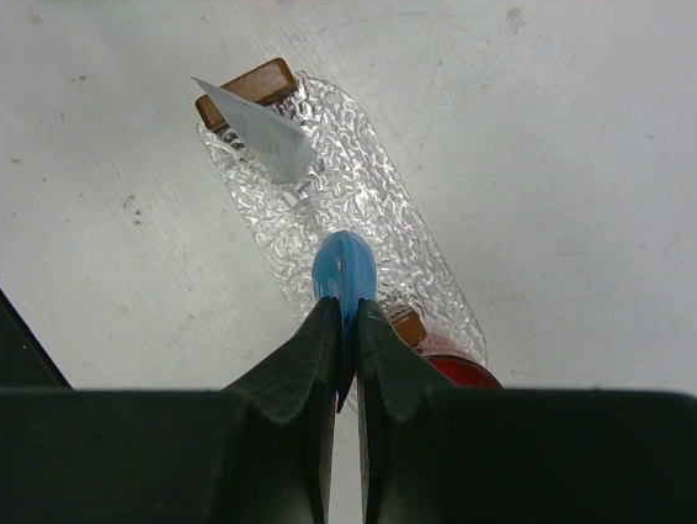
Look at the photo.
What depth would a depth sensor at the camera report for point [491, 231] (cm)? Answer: Looks like 37 cm.
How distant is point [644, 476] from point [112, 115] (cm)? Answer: They're about 40 cm apart.
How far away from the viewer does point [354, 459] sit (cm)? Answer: I'd say 38 cm.
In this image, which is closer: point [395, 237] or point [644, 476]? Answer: It's point [644, 476].
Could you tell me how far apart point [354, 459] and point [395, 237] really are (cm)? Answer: roughly 18 cm
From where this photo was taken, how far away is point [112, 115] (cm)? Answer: Maybe 36 cm.
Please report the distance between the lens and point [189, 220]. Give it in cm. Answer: 37 cm or so.
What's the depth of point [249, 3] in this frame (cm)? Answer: Looks like 36 cm.
